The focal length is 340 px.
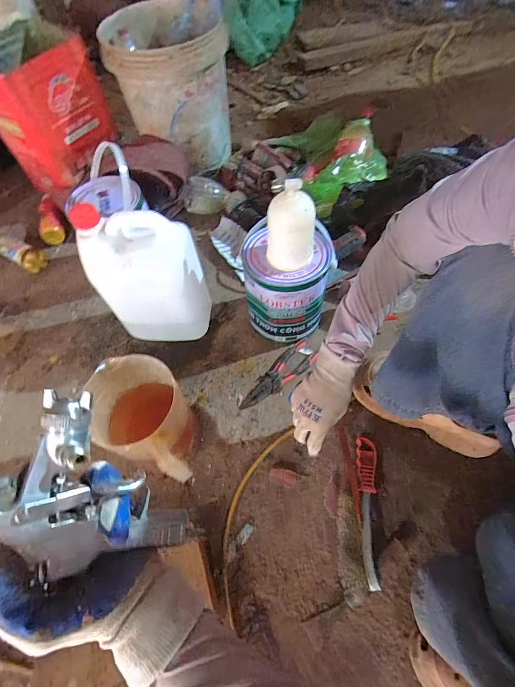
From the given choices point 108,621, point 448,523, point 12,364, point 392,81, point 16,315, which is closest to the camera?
point 108,621

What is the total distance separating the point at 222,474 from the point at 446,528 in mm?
381

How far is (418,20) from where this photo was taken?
1.422 m

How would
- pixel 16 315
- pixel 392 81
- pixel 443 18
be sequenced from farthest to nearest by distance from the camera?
pixel 443 18
pixel 392 81
pixel 16 315

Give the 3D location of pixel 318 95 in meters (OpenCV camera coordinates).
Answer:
(0.233, -0.954, 1.303)

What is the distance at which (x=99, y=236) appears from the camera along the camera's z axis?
21.45 inches

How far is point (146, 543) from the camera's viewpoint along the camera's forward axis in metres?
0.277

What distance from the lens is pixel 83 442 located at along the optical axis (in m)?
0.231

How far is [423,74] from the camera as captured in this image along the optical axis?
1230mm

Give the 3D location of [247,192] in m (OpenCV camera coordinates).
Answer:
(-0.028, -0.411, 0.922)

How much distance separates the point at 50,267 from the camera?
2.956 feet

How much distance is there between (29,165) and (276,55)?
114.0 centimetres

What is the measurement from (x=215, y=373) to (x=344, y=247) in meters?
0.418

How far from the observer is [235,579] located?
1.730ft

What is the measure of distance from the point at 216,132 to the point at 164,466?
97.3cm

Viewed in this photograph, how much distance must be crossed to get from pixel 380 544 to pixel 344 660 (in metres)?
0.161

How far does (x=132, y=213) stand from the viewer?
0.532 m

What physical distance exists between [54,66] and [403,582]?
1256mm

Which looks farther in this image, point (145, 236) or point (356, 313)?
point (145, 236)

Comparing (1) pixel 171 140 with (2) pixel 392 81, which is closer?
(1) pixel 171 140

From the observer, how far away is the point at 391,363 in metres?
0.445

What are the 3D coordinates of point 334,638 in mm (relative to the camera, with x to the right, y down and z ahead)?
(113, 431, 494)

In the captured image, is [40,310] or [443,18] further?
[443,18]
